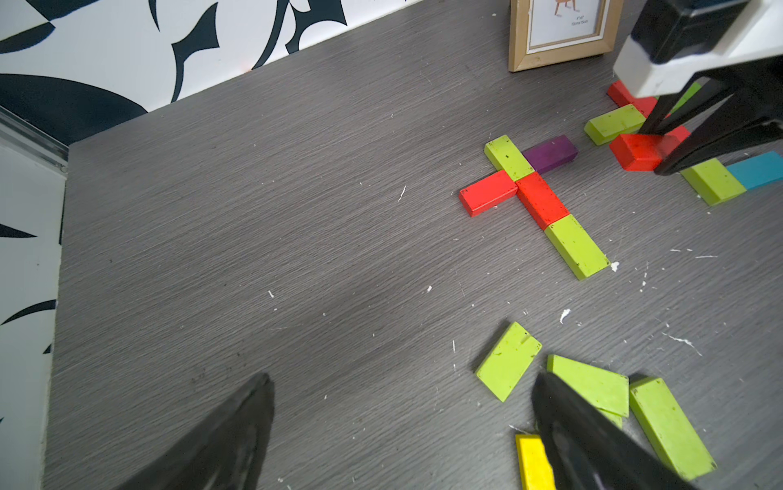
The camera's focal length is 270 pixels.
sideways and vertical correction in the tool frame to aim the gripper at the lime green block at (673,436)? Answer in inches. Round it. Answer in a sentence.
To center the lime green block at (673,436) on the tool axis, the gripper moves 8 inches right and 6 inches down.
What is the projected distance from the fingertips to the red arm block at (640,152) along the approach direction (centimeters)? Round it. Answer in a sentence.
To be level with the red arm block at (640,152), the gripper must still advance 16 centimeters.
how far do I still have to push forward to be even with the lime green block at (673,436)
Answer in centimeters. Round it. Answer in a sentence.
The gripper's remaining advance to be level with the lime green block at (673,436) is 6 centimeters.
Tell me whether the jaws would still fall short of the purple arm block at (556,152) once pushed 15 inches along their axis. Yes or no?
No
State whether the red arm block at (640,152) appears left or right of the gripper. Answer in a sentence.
In this image, the red arm block at (640,152) sits on the gripper's right.
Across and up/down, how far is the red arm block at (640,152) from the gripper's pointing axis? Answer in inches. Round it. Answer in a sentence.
Aligning the claw with the red arm block at (640,152) in the tool frame takes 8 inches right and 2 inches up.
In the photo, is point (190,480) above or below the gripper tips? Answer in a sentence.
Point (190,480) appears below the gripper tips in the photo.
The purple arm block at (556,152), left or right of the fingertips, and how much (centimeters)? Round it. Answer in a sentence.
Seen from the wrist camera, the purple arm block at (556,152) is offset from the fingertips by 19 centimeters right.
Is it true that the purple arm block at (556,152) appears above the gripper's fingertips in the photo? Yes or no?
Yes.
